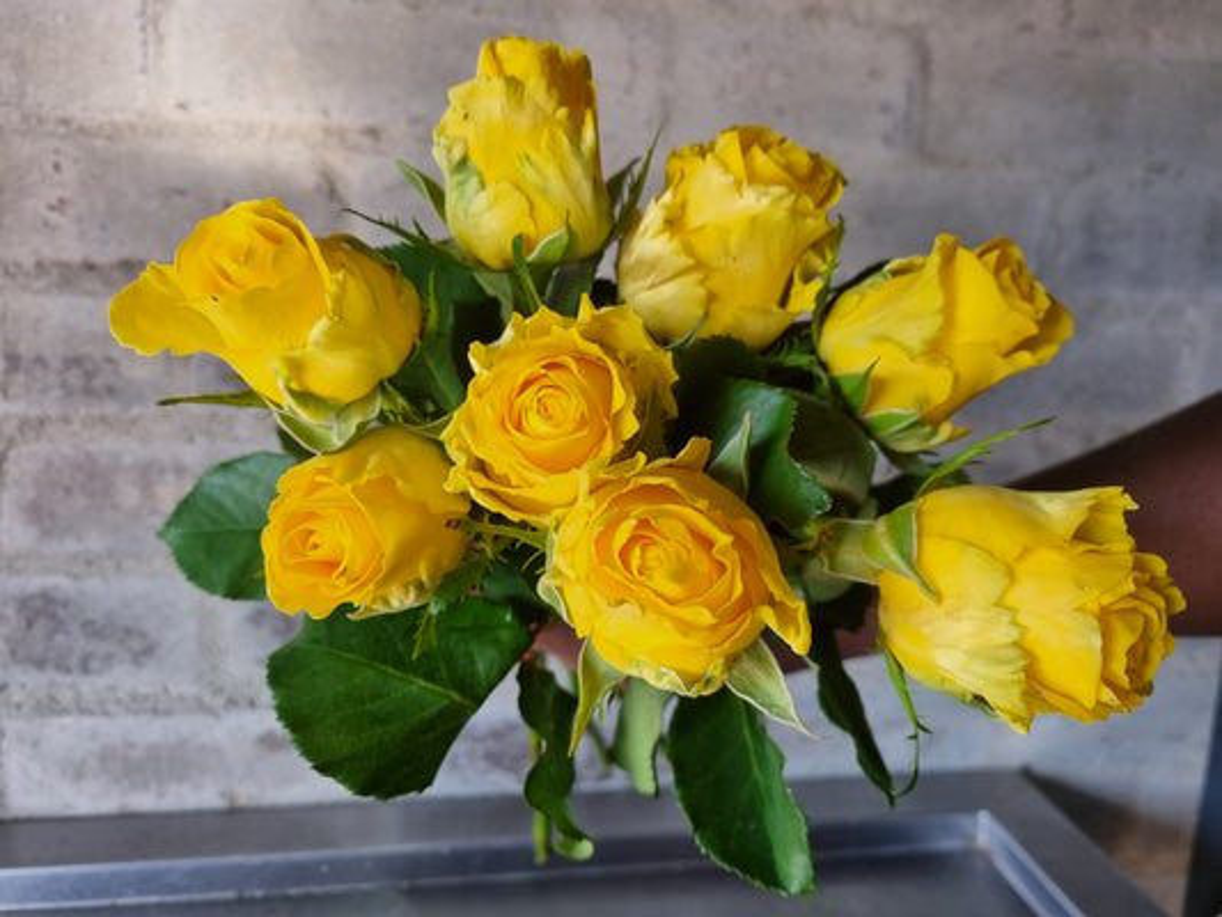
more distant of the yellow rose @ (276, 306) / the spot at (1108, 196) ... The spot at (1108, 196).
camera-nearest of the green leaf @ (390, 691) and the green stem @ (539, 814) ... The green leaf.
estimated depth of the spot at (33, 592) ... 51.7 cm.
camera-nearest of the spot at (1119, 769) and the spot at (966, 372) ... The spot at (966, 372).
distance between the yellow rose @ (276, 306) and the green stem @ (539, 814) ... 19.6 cm.
